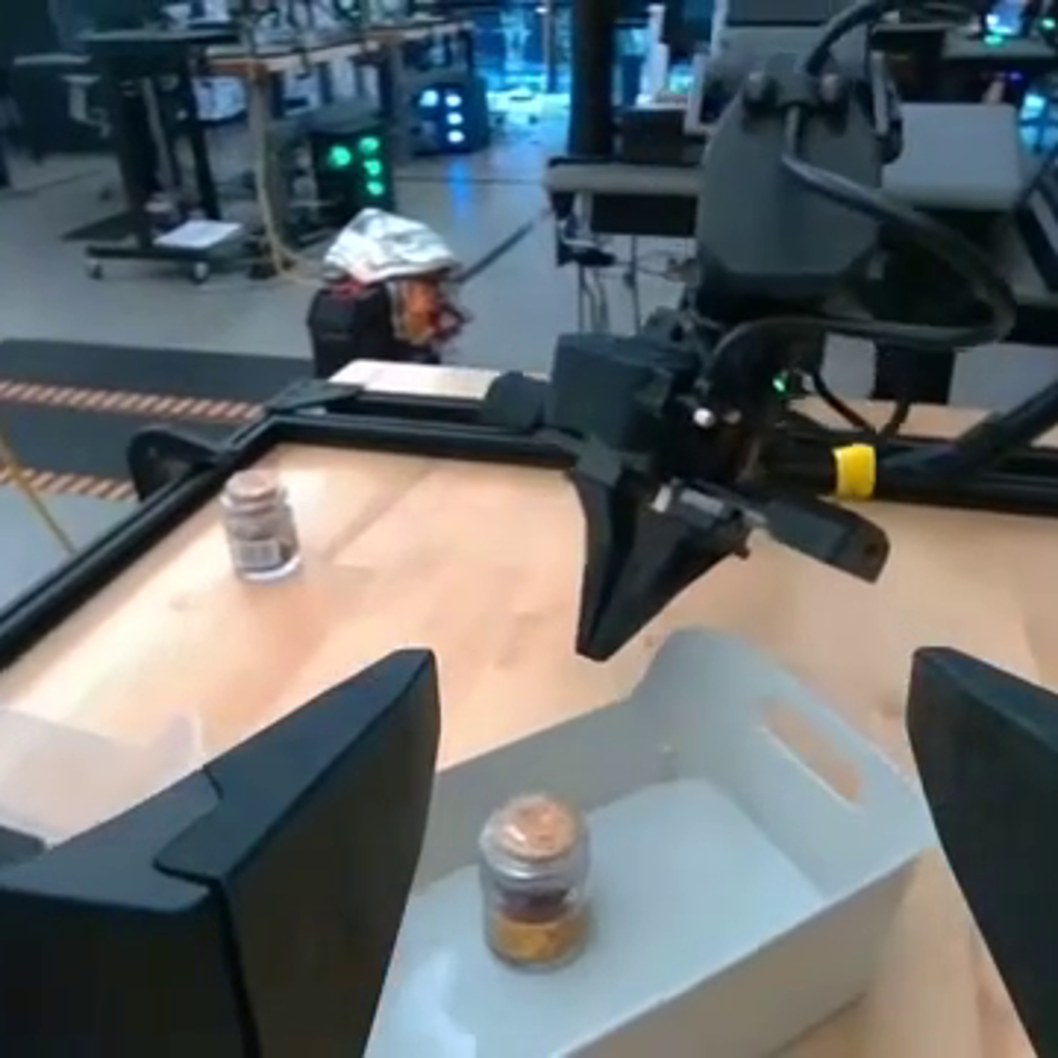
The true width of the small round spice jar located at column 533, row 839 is 1.4 in.
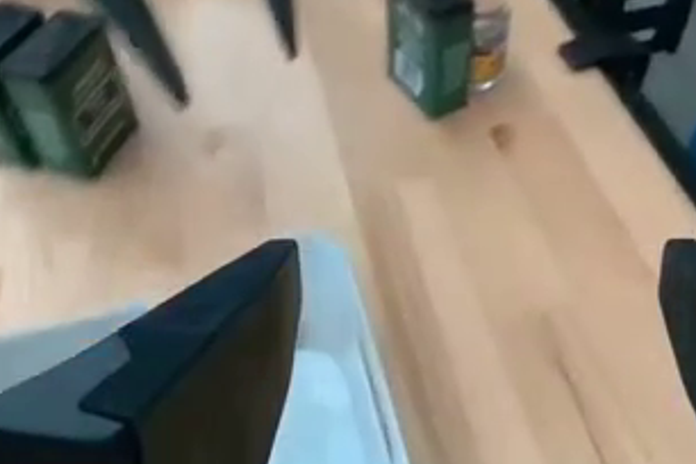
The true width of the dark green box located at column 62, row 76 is 2.3 in.
